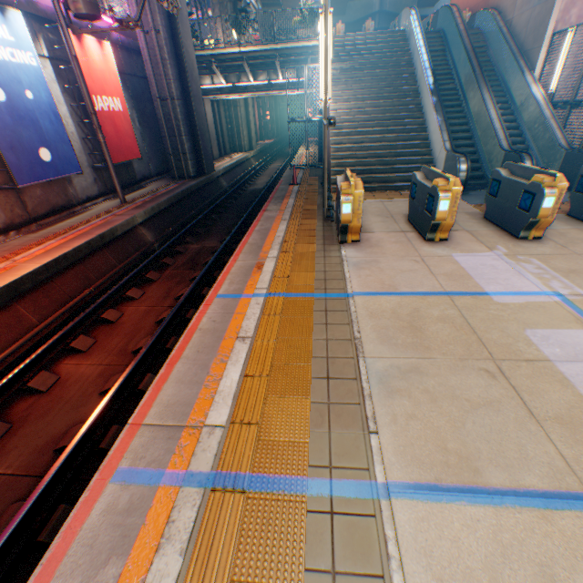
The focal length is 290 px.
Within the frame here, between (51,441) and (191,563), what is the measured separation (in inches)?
143

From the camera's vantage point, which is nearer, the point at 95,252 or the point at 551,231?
the point at 551,231

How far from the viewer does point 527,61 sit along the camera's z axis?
1241 cm

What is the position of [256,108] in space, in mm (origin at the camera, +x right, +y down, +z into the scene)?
(-4647, -24201, 38625)

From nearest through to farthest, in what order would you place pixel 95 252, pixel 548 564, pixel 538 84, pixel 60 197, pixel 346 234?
pixel 548 564, pixel 346 234, pixel 95 252, pixel 60 197, pixel 538 84

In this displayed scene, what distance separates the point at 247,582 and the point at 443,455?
181cm

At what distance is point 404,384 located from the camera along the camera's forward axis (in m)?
3.24

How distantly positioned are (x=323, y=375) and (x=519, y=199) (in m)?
6.37

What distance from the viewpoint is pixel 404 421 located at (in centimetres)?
286

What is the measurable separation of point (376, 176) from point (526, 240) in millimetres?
6096

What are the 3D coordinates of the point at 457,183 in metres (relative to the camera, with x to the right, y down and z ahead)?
(3.44, -2.24, 6.04)

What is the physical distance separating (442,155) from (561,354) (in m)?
9.34

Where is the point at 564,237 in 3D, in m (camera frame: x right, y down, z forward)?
(6.10, -1.21, 6.52)

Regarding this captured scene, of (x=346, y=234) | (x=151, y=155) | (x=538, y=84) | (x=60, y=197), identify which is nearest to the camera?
(x=346, y=234)

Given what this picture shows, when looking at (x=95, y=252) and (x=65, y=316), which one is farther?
(x=95, y=252)

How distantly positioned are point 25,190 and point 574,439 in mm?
13530

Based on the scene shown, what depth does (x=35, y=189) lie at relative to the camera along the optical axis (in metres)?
9.54

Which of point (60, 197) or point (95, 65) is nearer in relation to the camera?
point (60, 197)

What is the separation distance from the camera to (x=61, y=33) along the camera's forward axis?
9789mm

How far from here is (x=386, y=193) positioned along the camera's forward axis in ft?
35.6

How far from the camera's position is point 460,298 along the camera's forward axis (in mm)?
4652

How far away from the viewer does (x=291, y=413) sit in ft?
9.95

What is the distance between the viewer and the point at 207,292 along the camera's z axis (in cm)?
751
